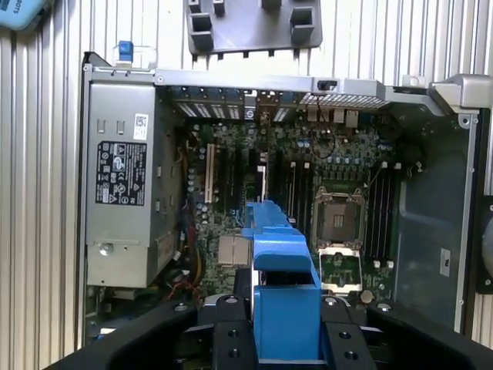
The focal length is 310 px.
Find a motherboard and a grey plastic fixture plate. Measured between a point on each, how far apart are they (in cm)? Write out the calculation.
Motherboard: at (326, 165), depth: about 46.4 cm
Grey plastic fixture plate: at (223, 26), depth: about 47.0 cm
Gap in the image plane: about 26.7 cm
Depth gap = 47.0 - 46.4 = 0.6 cm
Distance = sqrt(gap in the image plane^2 + depth gap^2) = sqrt(26.7^2 + 0.6^2) = 26.7 cm
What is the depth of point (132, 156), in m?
0.313
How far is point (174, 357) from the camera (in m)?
0.105
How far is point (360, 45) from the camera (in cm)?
47.7
